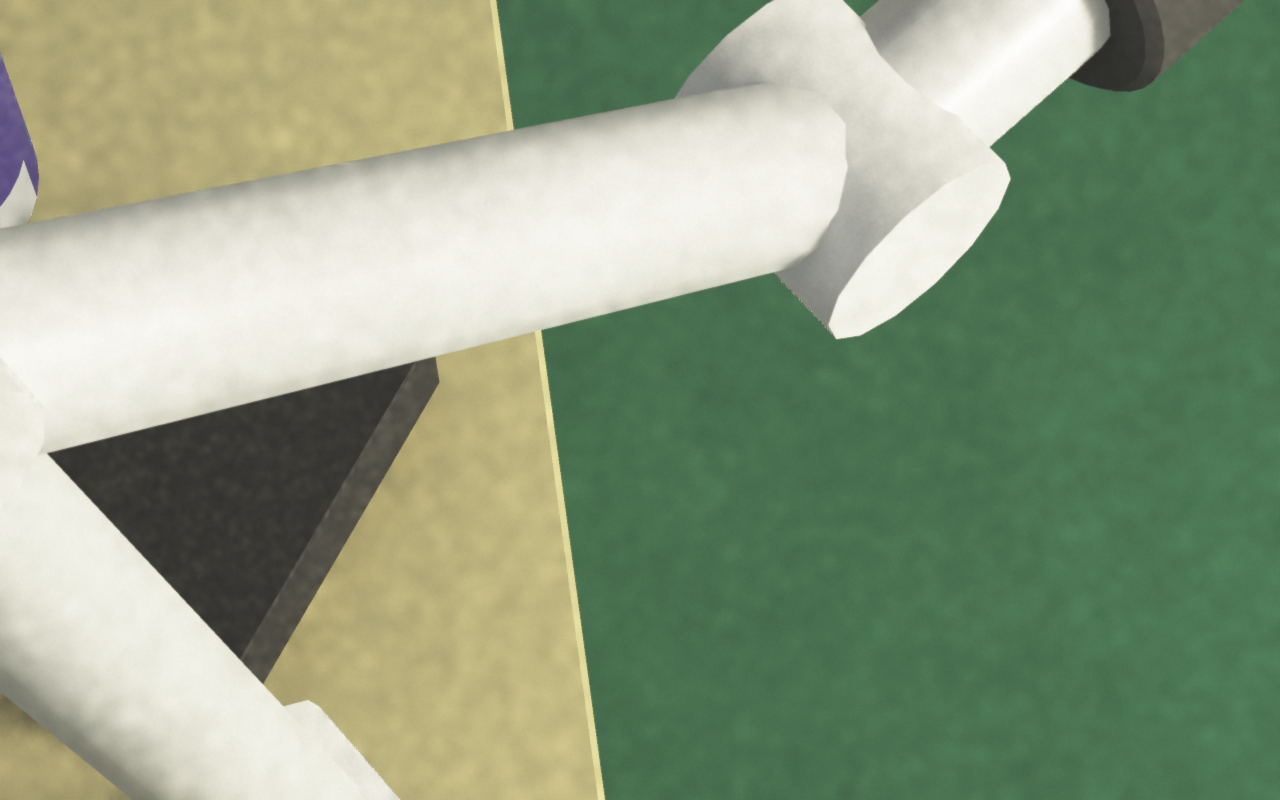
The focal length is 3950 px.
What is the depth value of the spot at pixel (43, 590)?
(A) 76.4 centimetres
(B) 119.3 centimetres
(A)
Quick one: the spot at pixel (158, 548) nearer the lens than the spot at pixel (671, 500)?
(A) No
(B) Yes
(B)
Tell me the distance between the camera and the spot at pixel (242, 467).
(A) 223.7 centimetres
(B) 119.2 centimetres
(B)
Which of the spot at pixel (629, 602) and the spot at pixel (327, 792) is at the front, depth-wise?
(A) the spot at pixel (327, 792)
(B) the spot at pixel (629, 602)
(A)
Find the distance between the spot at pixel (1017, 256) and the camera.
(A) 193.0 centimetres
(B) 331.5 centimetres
(A)
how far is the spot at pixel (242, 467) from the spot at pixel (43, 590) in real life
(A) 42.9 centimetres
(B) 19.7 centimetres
(A)
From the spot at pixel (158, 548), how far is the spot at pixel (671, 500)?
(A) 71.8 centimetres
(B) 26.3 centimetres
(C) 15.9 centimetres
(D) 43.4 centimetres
(A)
